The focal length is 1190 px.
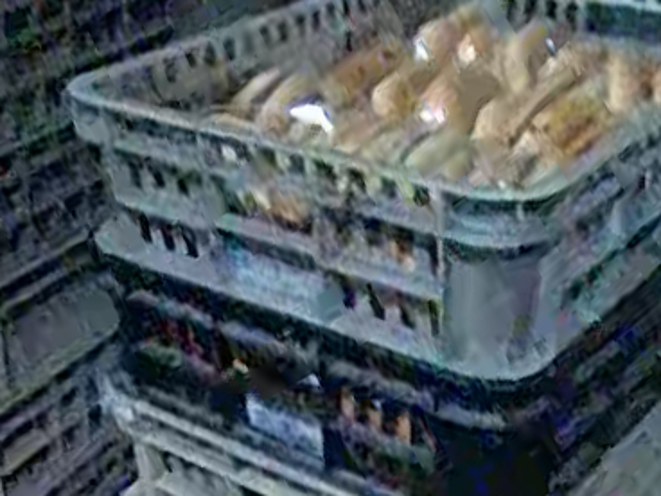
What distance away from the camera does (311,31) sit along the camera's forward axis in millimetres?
1111

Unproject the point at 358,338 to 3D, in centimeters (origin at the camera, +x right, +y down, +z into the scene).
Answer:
(1.9, 6.3, 82.6)

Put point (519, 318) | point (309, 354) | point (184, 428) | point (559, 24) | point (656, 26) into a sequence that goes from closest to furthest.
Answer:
point (519, 318)
point (309, 354)
point (184, 428)
point (656, 26)
point (559, 24)

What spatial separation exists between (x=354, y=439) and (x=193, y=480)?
20.3 cm

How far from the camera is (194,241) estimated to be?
0.910m

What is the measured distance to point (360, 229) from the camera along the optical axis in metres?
0.795

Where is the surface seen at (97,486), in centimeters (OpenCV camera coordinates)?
(-27.8, 28.4, 141.1)

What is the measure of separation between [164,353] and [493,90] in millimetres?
372

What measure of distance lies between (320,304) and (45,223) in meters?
0.440

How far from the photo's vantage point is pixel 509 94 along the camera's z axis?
1.072 metres

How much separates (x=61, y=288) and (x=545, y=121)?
20.10 inches

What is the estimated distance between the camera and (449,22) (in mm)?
1206

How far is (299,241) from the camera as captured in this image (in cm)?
84.8

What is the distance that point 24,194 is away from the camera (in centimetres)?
114.8

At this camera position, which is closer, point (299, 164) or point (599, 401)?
point (299, 164)

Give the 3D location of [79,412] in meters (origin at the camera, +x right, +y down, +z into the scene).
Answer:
(-0.270, 0.177, 1.280)

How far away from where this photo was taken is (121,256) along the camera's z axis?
984 mm

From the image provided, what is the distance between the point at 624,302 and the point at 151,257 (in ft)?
1.218

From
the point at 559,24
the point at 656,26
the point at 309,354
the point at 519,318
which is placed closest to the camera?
the point at 519,318

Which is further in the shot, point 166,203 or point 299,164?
point 166,203

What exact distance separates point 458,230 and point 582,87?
324 millimetres

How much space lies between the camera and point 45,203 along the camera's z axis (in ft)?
3.770
